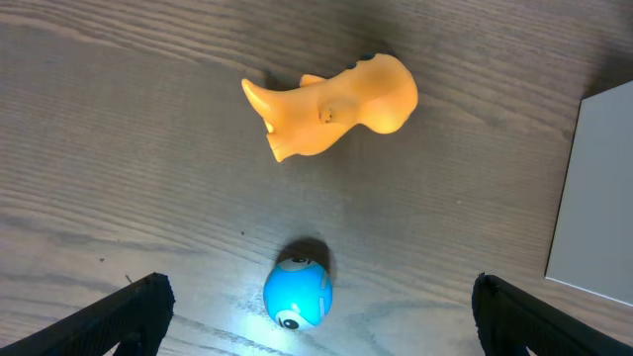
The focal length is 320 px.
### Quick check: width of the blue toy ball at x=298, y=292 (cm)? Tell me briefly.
The blue toy ball at x=298, y=292: about 5.6 cm.

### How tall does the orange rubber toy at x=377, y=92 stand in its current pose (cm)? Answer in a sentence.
It stands 8.1 cm high.

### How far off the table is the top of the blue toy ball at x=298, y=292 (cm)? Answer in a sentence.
Its top is 6.0 cm up.

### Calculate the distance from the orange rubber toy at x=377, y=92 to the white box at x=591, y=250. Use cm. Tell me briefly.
~22.6 cm

